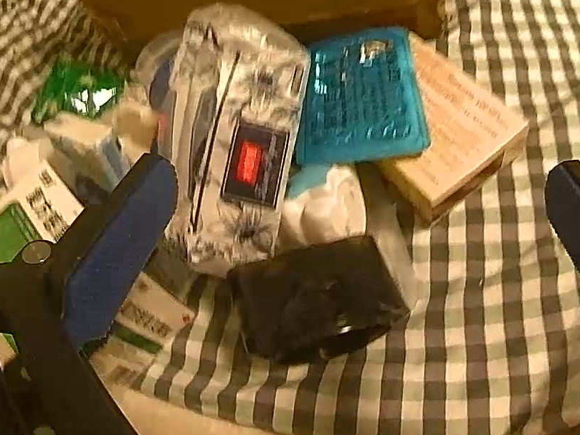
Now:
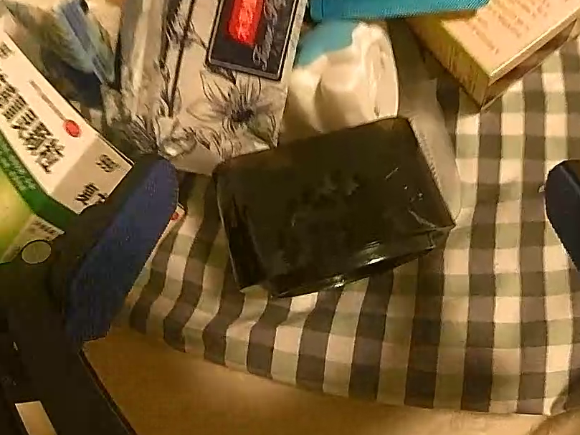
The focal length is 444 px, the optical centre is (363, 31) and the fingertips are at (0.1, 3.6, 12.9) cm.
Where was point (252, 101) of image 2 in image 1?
[255, 223]
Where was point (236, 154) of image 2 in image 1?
[244, 262]
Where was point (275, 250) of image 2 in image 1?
[274, 329]
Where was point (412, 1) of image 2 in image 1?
[372, 147]
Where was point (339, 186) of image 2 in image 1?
[321, 282]
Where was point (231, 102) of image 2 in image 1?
[240, 224]
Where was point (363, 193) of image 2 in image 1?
[339, 287]
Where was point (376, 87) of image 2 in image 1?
[347, 212]
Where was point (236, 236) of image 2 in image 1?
[245, 319]
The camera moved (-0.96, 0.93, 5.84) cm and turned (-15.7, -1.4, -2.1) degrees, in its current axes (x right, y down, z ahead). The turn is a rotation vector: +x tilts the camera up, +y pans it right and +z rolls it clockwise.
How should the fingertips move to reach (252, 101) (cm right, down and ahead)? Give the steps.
Match in image 1: (255, 223)
Lens distortion: too large to triangulate
Depth ~ 14.1 cm
Right of the camera = (x - centre x) * depth / focal length = (252 - 363) * 14.1 / 444 = -3.5 cm
Down from the camera = (y - centre y) * depth / focal length = (101 - 31) * 14.1 / 444 = 2.2 cm
From the fingertips = (right, down, depth) - fingertips = (-3.5, 2.2, 14.1) - (0.1, 3.6, 12.9) = (-3.6, -1.4, 1.2) cm
Between the fingers? maybe
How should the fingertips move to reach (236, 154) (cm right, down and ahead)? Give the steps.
Match in image 1: (244, 262)
Lens distortion: too large to triangulate
Depth ~ 14.0 cm
Right of the camera ~ -4.2 cm
Down from the camera ~ 4.1 cm
From the fingertips = (right, down, depth) - fingertips = (-4.2, 4.1, 14.0) - (0.1, 3.6, 12.9) = (-4.3, 0.5, 1.1) cm
Between the fingers? maybe
